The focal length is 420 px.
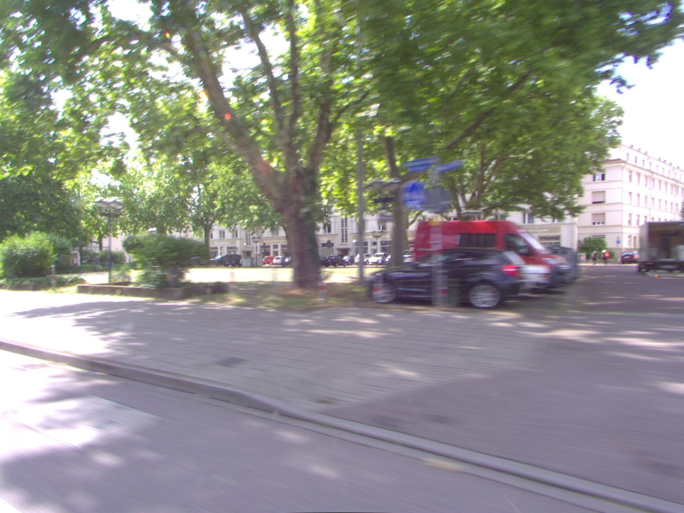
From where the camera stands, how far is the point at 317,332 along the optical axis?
7694 millimetres

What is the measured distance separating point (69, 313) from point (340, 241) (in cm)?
6120

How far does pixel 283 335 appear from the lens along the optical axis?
7.49 metres

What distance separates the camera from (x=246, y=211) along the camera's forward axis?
4549 centimetres

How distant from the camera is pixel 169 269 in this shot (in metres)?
13.2

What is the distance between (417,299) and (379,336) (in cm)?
407

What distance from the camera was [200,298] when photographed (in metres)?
12.6

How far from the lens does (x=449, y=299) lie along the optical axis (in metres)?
10.2

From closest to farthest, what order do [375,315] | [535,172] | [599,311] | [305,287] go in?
[375,315], [599,311], [305,287], [535,172]

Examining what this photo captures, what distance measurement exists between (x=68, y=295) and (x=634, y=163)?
7306 cm

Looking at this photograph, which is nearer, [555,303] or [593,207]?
[555,303]

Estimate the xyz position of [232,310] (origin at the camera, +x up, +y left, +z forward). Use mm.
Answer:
(-1288, 2696, 10320)

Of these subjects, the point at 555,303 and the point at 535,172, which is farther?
the point at 535,172

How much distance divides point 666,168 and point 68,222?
91768 millimetres

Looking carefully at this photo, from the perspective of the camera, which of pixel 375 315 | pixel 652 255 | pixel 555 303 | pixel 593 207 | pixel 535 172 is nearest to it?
pixel 375 315

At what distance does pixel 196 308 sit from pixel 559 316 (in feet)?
28.5

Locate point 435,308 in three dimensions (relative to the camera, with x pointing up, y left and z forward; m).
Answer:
(-1.22, -2.30, 10.32)

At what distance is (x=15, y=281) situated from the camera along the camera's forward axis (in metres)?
18.3

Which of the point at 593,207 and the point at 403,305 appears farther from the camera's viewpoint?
the point at 593,207

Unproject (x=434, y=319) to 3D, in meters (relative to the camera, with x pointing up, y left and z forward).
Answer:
(-1.25, -1.89, 8.61)

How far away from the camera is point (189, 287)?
13.3m

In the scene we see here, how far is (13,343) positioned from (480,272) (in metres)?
9.50

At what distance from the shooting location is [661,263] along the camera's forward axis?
2842 centimetres
